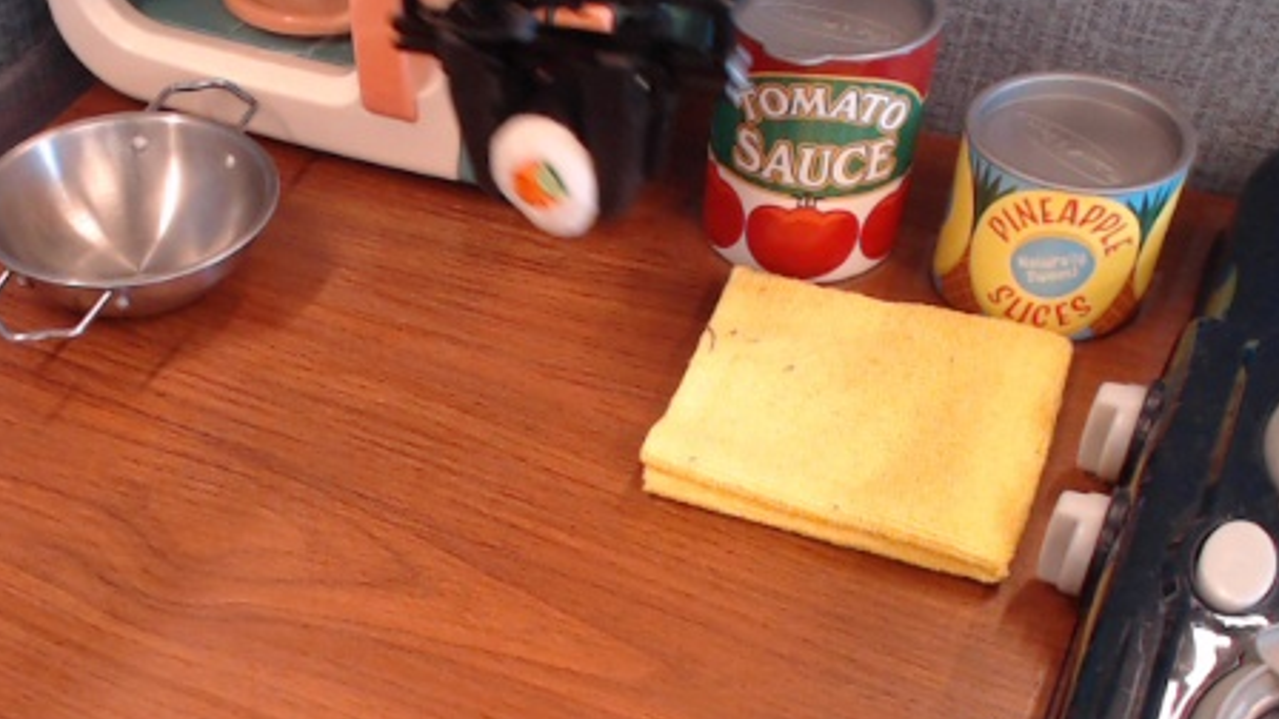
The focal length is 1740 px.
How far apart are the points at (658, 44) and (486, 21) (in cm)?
5.0
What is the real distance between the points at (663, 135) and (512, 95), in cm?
4.4
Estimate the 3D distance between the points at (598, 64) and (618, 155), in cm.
2.6
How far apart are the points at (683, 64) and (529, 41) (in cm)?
4.5
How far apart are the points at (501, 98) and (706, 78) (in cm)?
6.2
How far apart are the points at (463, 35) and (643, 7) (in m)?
0.05
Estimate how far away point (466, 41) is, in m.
0.46
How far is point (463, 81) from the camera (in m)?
0.47
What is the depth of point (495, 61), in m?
0.47
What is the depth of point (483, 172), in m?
0.49
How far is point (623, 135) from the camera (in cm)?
45.8
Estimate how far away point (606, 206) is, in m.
0.48
